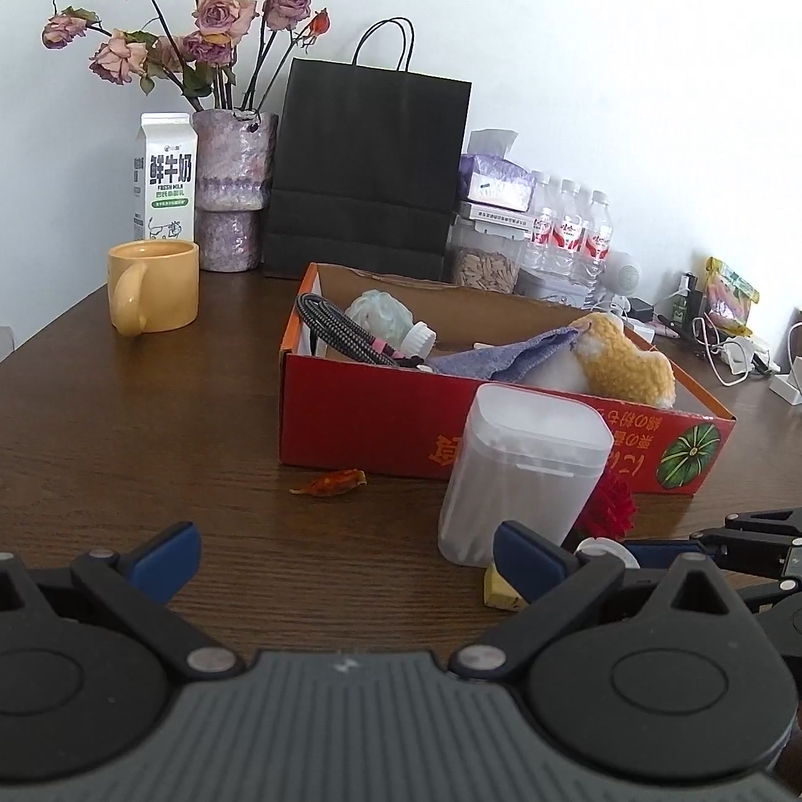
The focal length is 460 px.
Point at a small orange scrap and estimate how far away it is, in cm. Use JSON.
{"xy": [335, 483], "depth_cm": 24.6}
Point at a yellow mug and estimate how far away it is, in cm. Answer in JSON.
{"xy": [153, 277], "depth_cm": 38.8}
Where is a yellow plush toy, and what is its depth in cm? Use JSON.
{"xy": [620, 371], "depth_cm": 27.3}
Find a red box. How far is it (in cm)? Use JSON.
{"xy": [397, 421], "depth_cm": 24.9}
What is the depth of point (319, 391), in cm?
24.0
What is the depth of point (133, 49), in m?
0.377
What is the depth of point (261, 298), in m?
0.546
